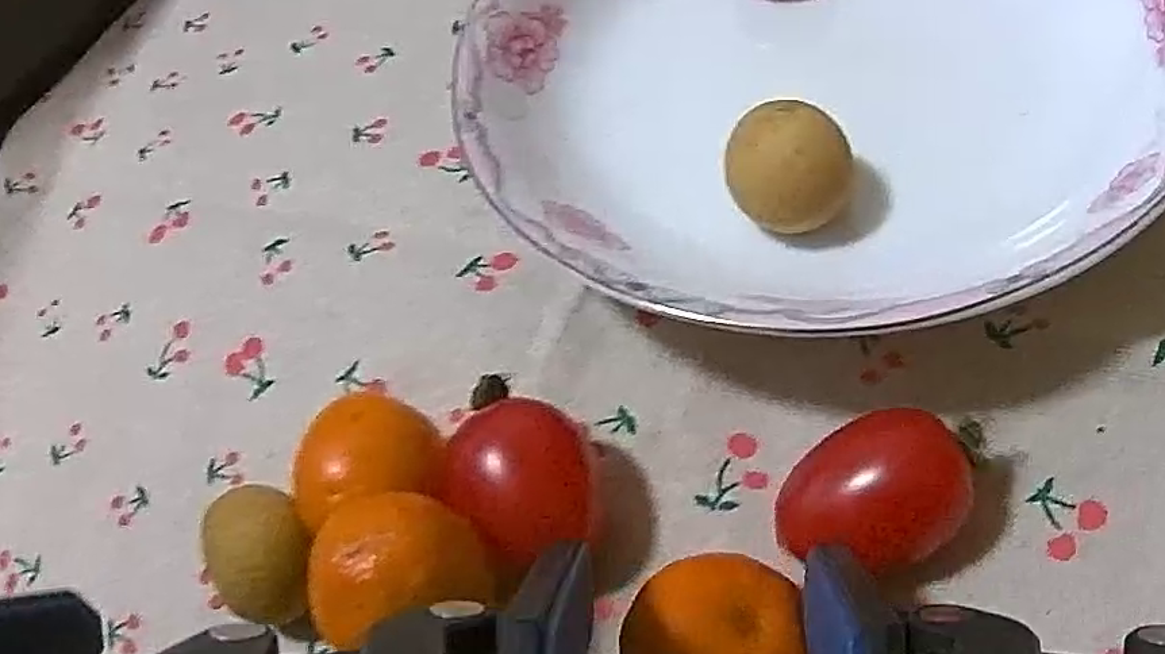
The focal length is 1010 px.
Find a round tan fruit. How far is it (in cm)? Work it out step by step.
Pixel: (789, 166)
Edges: (778, 100), (803, 236)
Apparent size = sqrt((803 - 778)**2 + (236 - 100)**2) = 138 px
True size ~ 2.9 cm
Distance from the camera = focal length * true size / apparent size = 1010 * 2.9 / 138 = 21.2 cm
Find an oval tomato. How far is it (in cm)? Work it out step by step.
Pixel: (875, 484)
Edges: (779, 491), (973, 491)
Apparent size = 973 - 779 = 194 px
True size ~ 3.4 cm
Distance from the camera = focal length * true size / apparent size = 1010 * 3.4 / 194 = 17.7 cm
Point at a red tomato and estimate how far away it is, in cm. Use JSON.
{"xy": [519, 481], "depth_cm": 18.3}
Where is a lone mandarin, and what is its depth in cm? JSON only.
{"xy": [715, 643], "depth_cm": 13.2}
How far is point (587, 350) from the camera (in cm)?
22.6
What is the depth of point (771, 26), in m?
0.261
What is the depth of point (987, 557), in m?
0.182
